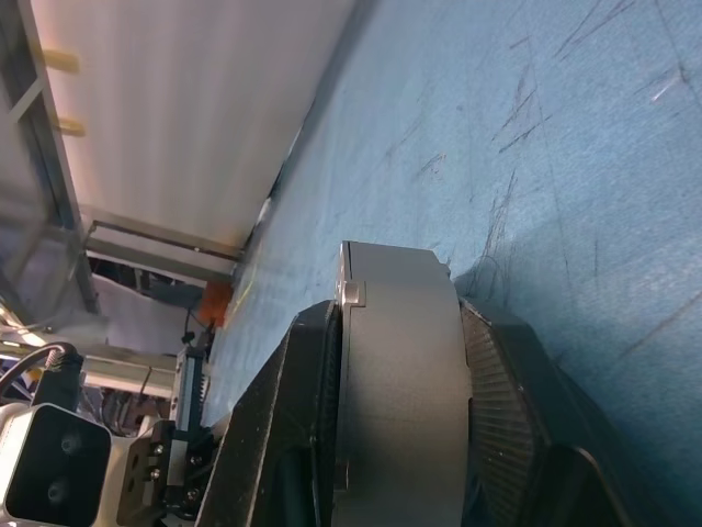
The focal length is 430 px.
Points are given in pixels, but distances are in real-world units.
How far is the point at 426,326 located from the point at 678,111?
0.230 feet

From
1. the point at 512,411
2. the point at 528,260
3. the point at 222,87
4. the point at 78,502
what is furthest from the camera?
the point at 222,87

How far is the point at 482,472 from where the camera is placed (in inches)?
2.91

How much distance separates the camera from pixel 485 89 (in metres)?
0.169

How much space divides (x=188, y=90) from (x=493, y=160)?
76.2 cm

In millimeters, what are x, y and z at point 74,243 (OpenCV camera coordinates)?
(-644, -50, 1011)

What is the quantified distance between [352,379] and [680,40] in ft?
0.336

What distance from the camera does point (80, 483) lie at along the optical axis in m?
0.178

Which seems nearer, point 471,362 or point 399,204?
point 471,362

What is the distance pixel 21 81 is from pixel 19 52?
0.146 feet

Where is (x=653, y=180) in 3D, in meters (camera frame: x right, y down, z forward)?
(0.065, -0.018, 0.091)

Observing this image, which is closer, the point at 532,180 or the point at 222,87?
the point at 532,180

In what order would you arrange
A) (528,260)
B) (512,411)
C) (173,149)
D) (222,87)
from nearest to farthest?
(512,411) < (528,260) < (222,87) < (173,149)

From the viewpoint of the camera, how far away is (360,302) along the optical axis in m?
0.090

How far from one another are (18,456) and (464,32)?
0.851 ft

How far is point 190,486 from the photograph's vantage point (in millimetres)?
202

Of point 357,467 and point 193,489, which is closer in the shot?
point 357,467

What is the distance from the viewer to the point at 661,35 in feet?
0.325

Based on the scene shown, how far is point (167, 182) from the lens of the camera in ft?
3.128

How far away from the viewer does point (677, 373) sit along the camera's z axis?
76mm

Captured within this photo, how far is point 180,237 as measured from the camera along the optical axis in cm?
110.8

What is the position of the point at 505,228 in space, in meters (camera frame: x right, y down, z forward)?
(0.049, -0.011, 0.133)

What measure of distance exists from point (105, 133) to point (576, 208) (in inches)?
37.63
